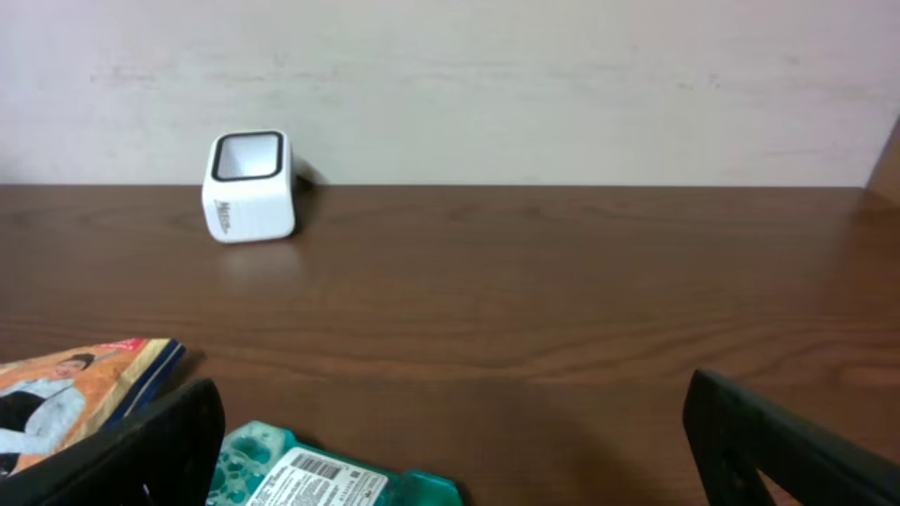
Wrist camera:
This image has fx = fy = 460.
How far does the hand have to reach forward to get level with the snack bag at pixel (71, 391)? A rough figure will do. Tell me briefly. Still 117 millimetres.
The snack bag at pixel (71, 391): left or right of the hand? Tell me briefly. I'd say left.
